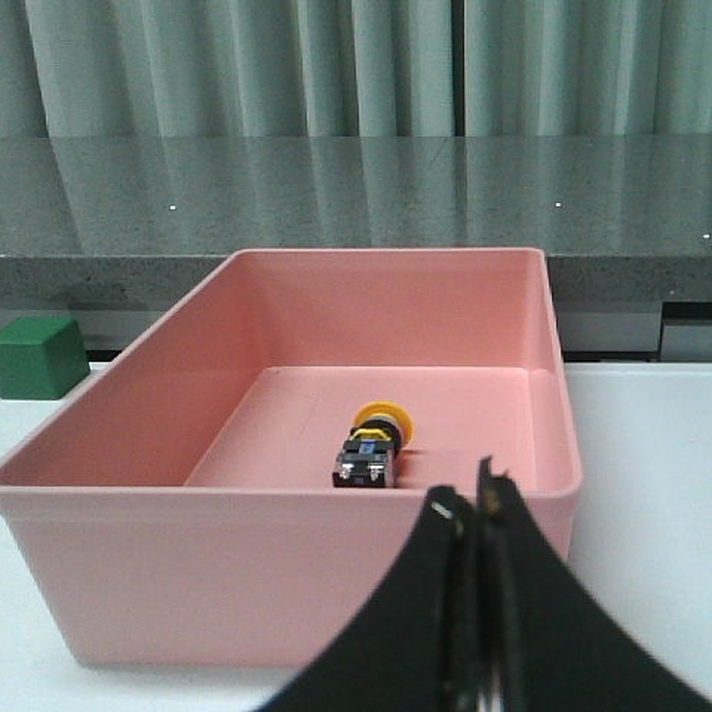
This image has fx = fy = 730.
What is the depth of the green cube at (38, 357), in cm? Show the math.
Real size ≈ 6.6 cm
Edge pixels: (37, 317), (40, 400)
Apparent size = √((40 - 37)² + (400 - 317)²) = 83 px
Depth = focal length × real size / apparent size = 730 × 6.6 / 83 = 58.0 cm
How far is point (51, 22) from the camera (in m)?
1.107
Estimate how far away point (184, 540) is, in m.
0.296
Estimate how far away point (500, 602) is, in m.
0.080
